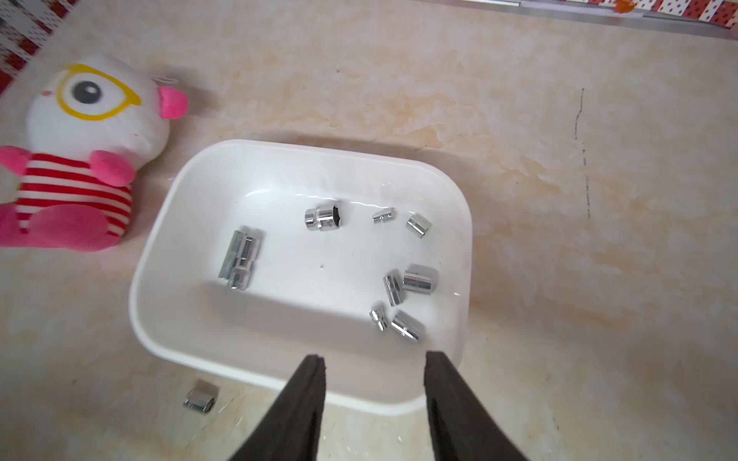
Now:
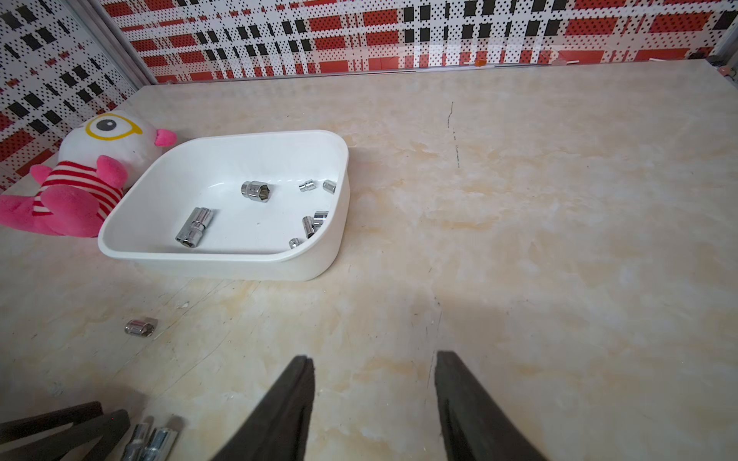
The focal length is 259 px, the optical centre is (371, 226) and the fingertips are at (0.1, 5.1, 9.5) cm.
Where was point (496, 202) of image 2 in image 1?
[637, 287]
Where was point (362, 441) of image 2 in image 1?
out of view
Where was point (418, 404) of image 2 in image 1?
out of view
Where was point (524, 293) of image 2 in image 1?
[663, 433]
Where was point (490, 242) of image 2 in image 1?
[626, 351]
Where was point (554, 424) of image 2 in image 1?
out of view
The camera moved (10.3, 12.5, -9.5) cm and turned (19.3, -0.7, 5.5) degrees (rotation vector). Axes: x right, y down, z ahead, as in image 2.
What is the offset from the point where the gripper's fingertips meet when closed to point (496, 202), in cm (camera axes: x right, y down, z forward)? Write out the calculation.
In image 1: (637, 287)
Lens distortion: small
With the camera's turn undone = (637, 287) rotated by (-19.3, 0.7, -5.5) degrees = (690, 361)
Disparity in x = 690 - 496 = 194 px
Pixels from centre = 690 - 371 = 319 px
Depth = (focal length * move right - pixels from centre * move ahead) / disparity = (259 * 10.3 - 319 * (-9.5)) / 194 = (2667.7 - (-3030.5)) / 194 = 5698.2 / 194 = 29.4 cm
Right of the camera = (x - centre x) * depth / focal length = (496 - 371) * 29.4 / 259 = 14.2 cm
Down from the camera = (y - centre y) * depth / focal length = (202 - 226) * 29.4 / 259 = -2.7 cm
Offset = (right, down, depth) - fingertips = (14.2, -2.7, 29.4) - (0.1, 5.1, 9.5) = (14.1, -7.8, 19.9) cm
Would closing now pinch that exact spot? no
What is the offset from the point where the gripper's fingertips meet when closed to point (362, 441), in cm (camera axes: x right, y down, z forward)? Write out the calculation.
In image 1: out of view, so can't triangulate
Estimated depth ~ 18.8 cm
Right of the camera ~ -0.6 cm
Down from the camera ~ 14.6 cm
Offset = (right, down, depth) - fingertips = (-0.6, 14.6, 18.8) - (0.1, 5.1, 9.5) = (-0.7, 9.5, 9.3) cm
Would closing now pinch that exact spot? no
